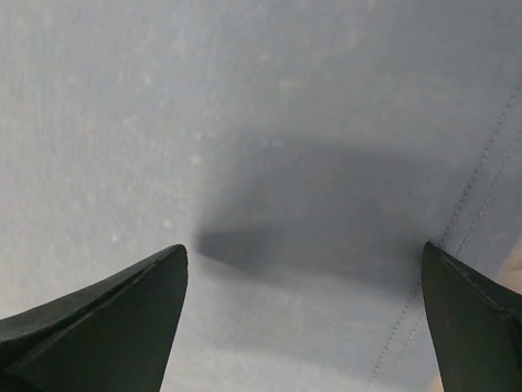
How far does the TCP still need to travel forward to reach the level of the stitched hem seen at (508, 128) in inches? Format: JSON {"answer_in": 0.7}
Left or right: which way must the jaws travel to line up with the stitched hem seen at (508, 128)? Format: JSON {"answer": "right"}
